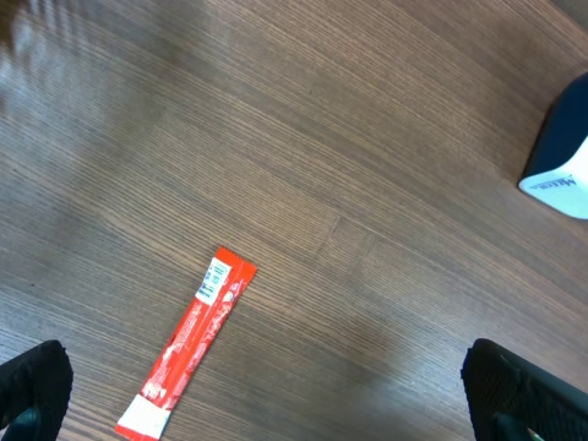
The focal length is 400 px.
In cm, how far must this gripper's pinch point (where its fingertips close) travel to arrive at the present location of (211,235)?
22.2

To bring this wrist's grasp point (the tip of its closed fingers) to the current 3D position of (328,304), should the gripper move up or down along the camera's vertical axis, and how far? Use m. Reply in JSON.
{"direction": "down", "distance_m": 0.036}

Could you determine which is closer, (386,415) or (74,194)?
(74,194)

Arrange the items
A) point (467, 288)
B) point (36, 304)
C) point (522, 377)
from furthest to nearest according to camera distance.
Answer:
point (467, 288), point (36, 304), point (522, 377)

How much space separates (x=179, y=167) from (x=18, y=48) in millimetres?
140

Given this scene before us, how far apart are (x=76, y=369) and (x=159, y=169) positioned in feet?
0.53

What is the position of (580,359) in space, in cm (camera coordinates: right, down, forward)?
(28.3, 13.8, 40.9)

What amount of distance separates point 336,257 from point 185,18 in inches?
8.86

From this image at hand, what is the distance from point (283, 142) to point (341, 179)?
5.8 centimetres

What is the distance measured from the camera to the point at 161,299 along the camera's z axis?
29.7cm

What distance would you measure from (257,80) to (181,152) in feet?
0.28

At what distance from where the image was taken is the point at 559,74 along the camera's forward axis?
0.40 meters

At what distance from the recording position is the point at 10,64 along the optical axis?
0.27 meters

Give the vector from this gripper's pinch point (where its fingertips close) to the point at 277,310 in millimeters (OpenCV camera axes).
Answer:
(-7, 39, 228)

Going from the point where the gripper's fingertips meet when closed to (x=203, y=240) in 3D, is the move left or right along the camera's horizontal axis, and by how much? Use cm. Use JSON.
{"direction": "left", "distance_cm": 6.3}

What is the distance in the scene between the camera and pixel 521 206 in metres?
0.39

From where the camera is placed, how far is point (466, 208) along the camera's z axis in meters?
0.37

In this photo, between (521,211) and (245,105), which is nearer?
(245,105)

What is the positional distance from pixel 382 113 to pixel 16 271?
1.028 feet

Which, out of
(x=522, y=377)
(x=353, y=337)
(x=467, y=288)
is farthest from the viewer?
(x=467, y=288)

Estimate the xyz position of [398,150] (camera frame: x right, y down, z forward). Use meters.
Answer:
(0.091, -0.061, 0.353)

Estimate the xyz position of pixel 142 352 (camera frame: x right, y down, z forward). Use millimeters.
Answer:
(-115, 100, 294)

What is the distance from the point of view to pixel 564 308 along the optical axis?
0.40m

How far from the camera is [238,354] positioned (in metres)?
0.31

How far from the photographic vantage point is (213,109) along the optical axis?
30.9cm

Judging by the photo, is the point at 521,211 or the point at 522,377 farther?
the point at 521,211

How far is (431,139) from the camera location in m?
0.36
